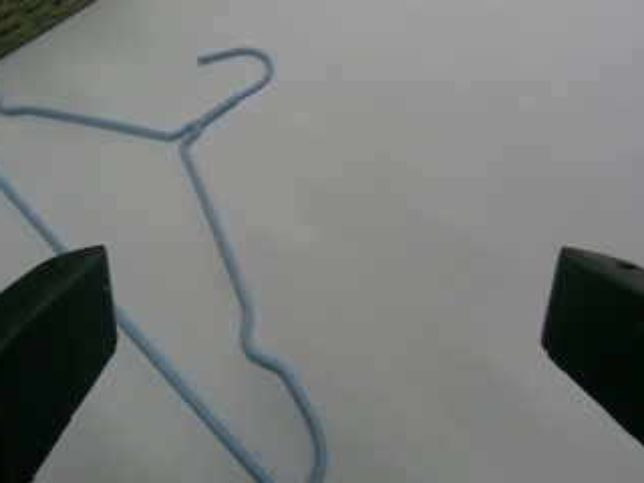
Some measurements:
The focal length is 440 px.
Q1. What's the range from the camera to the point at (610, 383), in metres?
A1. 0.08 metres.

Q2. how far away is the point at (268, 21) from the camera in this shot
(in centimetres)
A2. It's roughly 35 centimetres from the lens.

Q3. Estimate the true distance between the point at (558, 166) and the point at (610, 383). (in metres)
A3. Somewhere around 0.21 metres.

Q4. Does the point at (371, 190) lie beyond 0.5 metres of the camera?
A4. No

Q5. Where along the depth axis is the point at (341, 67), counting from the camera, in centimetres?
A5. Depth: 31 centimetres.

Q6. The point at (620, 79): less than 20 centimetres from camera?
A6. No

